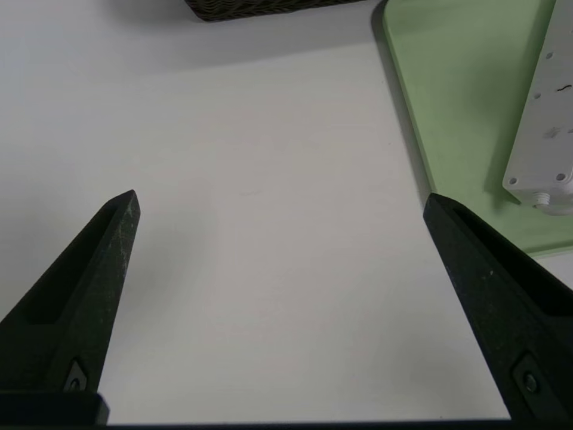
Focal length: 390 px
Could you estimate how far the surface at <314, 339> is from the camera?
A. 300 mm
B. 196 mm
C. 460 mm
A
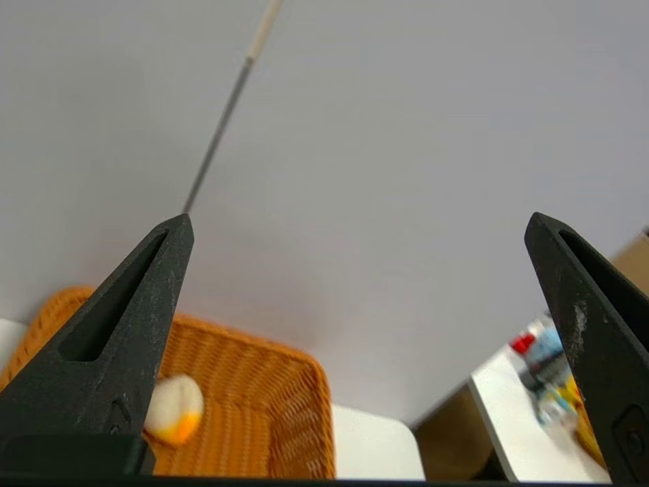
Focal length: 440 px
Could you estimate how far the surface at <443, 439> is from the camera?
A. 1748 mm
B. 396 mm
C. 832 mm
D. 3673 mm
A
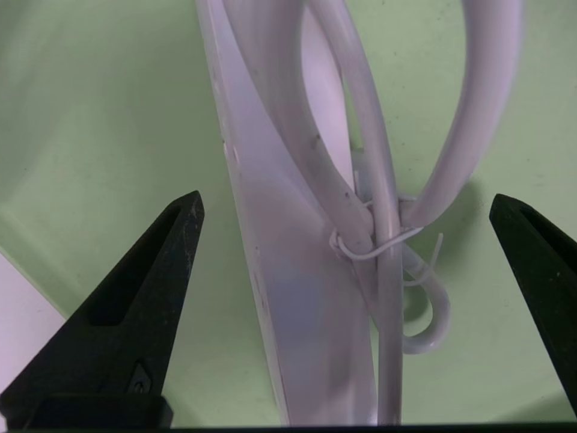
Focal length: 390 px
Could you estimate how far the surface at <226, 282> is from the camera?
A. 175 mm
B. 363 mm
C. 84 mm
A
